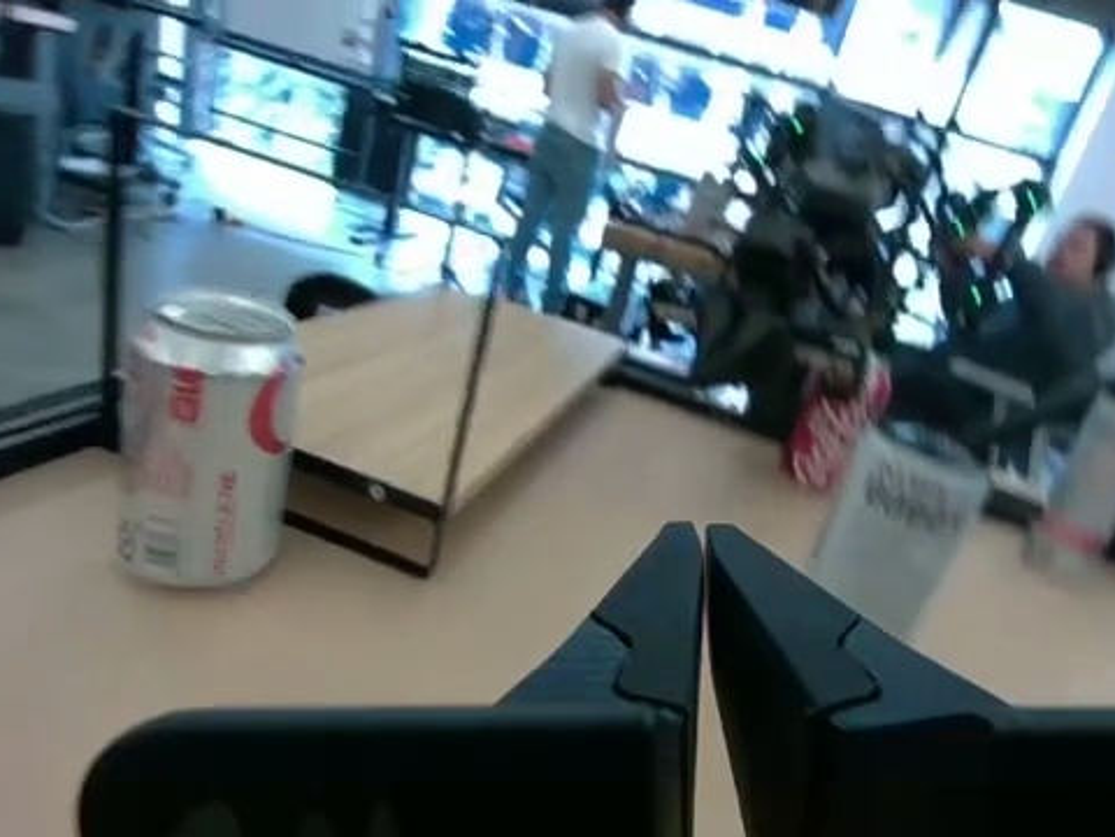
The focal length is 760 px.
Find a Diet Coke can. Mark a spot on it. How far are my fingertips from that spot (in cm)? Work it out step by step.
Where the fingertips would meet: at (699, 557), depth ≈ 11.0 cm
Diet Coke can: at (212, 370), depth ≈ 28.8 cm
Ahead = object depth - fingertip depth = 28.8 - 11.0 = 17.8 cm
Right of the fingertips ≈ -17.1 cm
Down from the fingertips ≈ -4.0 cm
Straight-line distance = √(ahead² + right² + down²) = √(17.8² + (-17.1)² + (-4.0)²) = 25.0 cm
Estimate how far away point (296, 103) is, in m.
3.98
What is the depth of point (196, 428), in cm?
29.4
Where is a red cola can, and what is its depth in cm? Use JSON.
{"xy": [837, 415], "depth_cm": 62.8}
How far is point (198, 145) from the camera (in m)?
4.07
